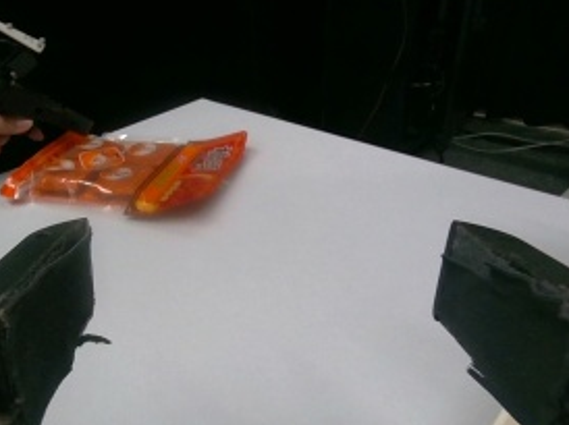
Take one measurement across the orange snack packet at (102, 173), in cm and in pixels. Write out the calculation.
Actual size ≈ 26.2 cm
Edges: (9, 175), (229, 172)
Size in pixels = √((229 − 9)² + (175 − 172)²) = 220 px
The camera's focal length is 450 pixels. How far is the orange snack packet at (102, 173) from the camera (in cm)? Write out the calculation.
Depth = focal length × actual size ÷ size in pixels = 450 × 26.2 ÷ 220 = 53.6 cm
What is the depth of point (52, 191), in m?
0.526
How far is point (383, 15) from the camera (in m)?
1.400
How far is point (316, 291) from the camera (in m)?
0.355
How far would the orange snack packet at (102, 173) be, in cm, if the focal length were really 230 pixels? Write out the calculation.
Depth = focal length × actual size ÷ size in pixels = 230 × 26.2 ÷ 220 = 27.4 cm
